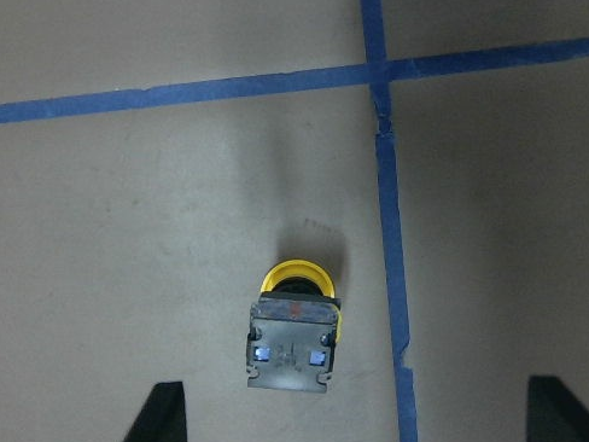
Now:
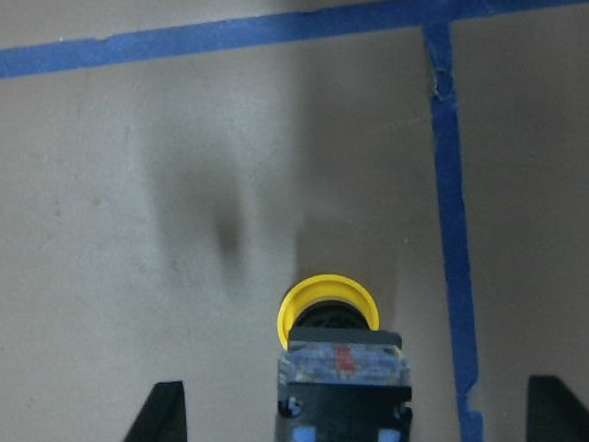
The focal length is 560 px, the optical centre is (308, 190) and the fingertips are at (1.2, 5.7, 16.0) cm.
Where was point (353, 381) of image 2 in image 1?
[296, 319]
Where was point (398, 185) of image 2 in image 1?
[351, 196]
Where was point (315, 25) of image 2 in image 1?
[293, 82]
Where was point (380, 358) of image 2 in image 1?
[319, 309]
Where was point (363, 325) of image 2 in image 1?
[317, 293]
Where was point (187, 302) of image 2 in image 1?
[196, 277]
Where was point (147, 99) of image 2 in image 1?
[174, 132]
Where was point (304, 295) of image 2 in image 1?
[280, 273]
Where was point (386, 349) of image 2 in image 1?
[325, 305]
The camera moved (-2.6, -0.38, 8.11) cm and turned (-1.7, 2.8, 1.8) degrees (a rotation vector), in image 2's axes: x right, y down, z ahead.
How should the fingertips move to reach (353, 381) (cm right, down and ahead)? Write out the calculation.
Same point in image 1: (296, 319)
Lens distortion: small
With the camera's turn undone = (296, 319) rotated by (1.7, -2.8, -1.8) degrees = (273, 303)
Parallax in x = 273 - 353 = -80 px
Pixels from centre = 273 - 308 = -35 px
Depth = (focal length × move right - pixels from centre × move ahead) / parallax = (560 × (-2.6) - (-35) × 8.11) / (-80) = (-1456 - (-283.85)) / (-80) = -1172.15 / (-80) = 14.7 cm
Right of the camera = (x - centre x) × depth / focal length = (353 - 308) × 14.7 / 560 = 1.2 cm
Down from the camera = (y - centre y) × depth / focal length = (381 - 190) × 14.7 / 560 = 5.0 cm
Offset = (right, down, depth) - fingertips = (1.2, 5.0, 14.7) - (1.2, 5.7, 16.0) = (0.0, -0.7, -1.3) cm
Between the fingers? yes
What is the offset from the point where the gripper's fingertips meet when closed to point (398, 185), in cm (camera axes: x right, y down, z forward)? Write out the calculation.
Same point in image 1: (351, 196)
Lens distortion: small
With the camera's turn undone = (351, 196) rotated by (1.7, -2.8, -1.8) degrees = (323, 178)
Parallax in x = 323 - 398 = -75 px
Pixels from centre = 323 - 308 = 15 px
Depth = (focal length × move right - pixels from centre × move ahead) / parallax = (560 × (-2.6) - 15 × 8.11) / (-75) = (-1456 - 121.65) / (-75) = -1577.65 / (-75) = 21.0 cm
Right of the camera = (x - centre x) × depth / focal length = (398 - 308) × 21.0 / 560 = 3.4 cm
Down from the camera = (y - centre y) × depth / focal length = (185 - 190) × 21.0 / 560 = -0.2 cm
Offset = (right, down, depth) - fingertips = (3.4, -0.2, 21.0) - (1.2, 5.7, 16.0) = (2.2, -5.9, 5.0) cm
Between the fingers? no
